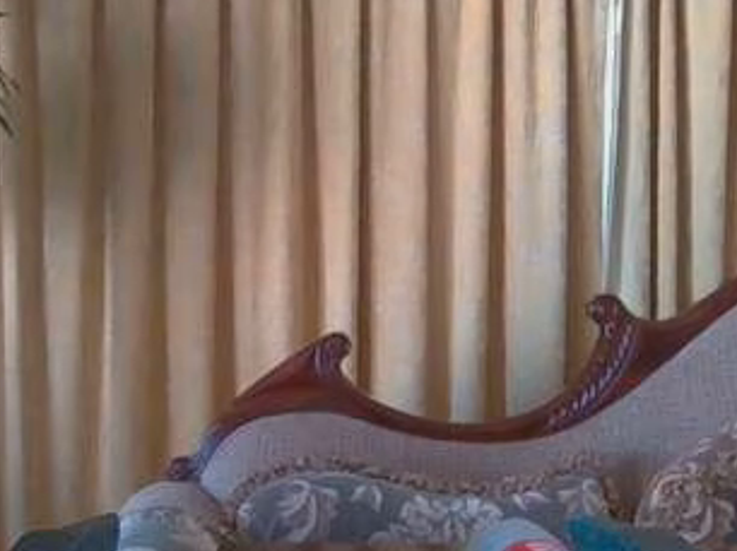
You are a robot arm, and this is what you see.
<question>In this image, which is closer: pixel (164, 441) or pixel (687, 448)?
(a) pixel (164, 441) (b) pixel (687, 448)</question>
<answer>(b)</answer>
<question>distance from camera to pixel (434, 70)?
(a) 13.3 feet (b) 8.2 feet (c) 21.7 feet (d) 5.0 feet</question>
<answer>(b)</answer>
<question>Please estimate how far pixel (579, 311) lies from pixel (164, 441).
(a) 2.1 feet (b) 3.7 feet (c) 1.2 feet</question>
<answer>(b)</answer>
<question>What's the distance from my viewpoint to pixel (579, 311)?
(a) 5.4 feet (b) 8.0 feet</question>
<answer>(b)</answer>
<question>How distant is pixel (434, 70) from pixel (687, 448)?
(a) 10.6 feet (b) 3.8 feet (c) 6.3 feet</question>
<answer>(b)</answer>
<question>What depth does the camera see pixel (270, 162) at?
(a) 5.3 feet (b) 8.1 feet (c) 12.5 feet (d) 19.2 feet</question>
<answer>(b)</answer>
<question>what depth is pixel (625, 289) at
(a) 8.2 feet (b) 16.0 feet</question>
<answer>(a)</answer>
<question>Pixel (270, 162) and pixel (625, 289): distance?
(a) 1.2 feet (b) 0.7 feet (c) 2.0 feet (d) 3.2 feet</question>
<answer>(d)</answer>
